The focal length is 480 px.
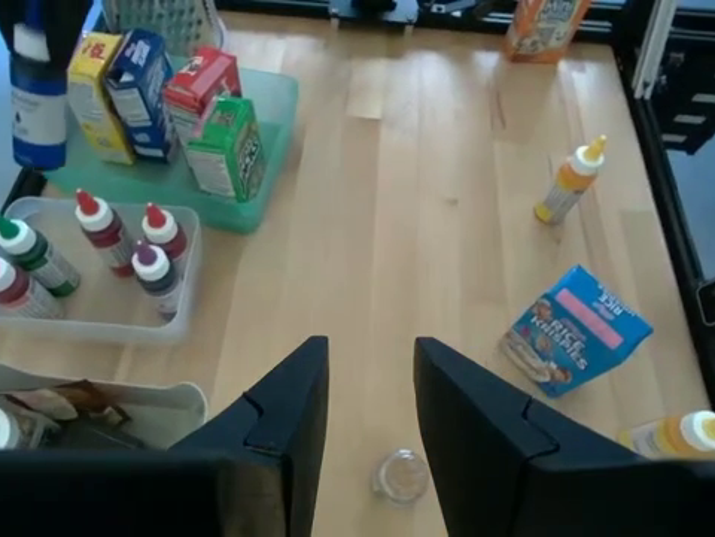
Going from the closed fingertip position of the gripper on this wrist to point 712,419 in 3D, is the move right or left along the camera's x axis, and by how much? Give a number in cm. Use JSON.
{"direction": "right", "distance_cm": 25.7}

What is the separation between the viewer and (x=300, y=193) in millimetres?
554

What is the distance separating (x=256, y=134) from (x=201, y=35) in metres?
0.22

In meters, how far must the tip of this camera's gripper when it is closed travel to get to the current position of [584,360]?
0.34

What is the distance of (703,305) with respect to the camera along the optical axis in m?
0.51

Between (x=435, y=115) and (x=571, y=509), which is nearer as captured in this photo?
(x=571, y=509)

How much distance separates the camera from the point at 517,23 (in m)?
0.66

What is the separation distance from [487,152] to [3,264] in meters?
0.53

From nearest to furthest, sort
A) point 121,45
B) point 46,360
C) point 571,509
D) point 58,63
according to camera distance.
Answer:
point 571,509, point 58,63, point 46,360, point 121,45

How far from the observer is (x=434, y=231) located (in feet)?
1.78

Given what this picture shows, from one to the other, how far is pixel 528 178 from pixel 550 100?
144mm

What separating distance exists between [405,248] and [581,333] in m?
0.21

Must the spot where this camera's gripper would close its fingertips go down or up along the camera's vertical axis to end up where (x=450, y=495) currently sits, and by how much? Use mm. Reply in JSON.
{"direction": "down", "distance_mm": 19}

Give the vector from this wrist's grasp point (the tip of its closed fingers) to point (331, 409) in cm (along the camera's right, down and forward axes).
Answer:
(-2.7, 10.9, 33.1)

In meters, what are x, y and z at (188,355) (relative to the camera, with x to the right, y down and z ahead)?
(-0.163, 0.084, 0.452)

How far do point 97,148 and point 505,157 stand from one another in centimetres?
48.4

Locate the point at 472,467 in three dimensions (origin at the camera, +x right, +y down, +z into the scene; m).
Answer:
(0.017, 0.030, 0.074)

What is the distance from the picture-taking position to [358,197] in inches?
21.96

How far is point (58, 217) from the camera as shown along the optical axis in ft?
1.54

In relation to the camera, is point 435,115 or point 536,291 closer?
point 536,291

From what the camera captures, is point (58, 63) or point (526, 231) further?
point (526, 231)

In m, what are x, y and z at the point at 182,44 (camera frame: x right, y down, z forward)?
(-0.225, -0.287, 0.602)

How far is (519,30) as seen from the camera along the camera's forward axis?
25.96 inches

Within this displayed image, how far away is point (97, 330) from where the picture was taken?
1.348ft

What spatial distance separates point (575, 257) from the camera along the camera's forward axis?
546 mm

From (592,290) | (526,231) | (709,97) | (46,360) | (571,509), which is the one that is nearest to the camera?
(571,509)

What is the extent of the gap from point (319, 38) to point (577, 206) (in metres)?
0.42
